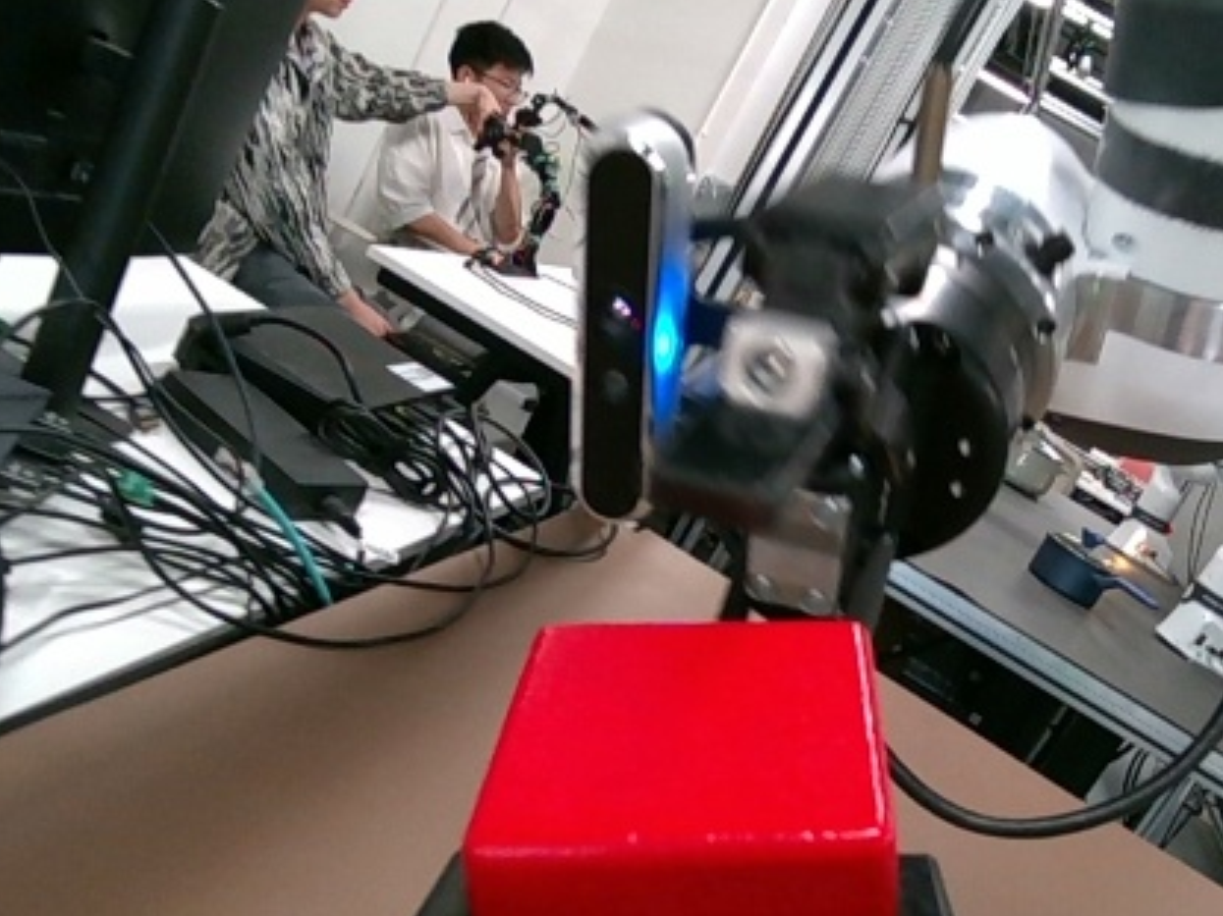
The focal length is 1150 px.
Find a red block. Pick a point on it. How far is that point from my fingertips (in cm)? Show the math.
Where the fingertips would meet: at (692, 912), depth ≈ 16.4 cm
Red block: at (679, 837), depth ≈ 12.4 cm
Forward = object depth - fingertip depth = 12.4 - 16.4 = -4.0 cm
Right of the fingertips ≈ 0.1 cm
Down from the fingertips ≈ -2.3 cm
Straight-line distance = √(forward² + right² + down²) = √((-4.0)² + 0.1² + (-2.3)²) = 4.6 cm
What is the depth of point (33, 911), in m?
0.469
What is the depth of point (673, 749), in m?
0.137
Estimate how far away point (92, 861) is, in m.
0.508
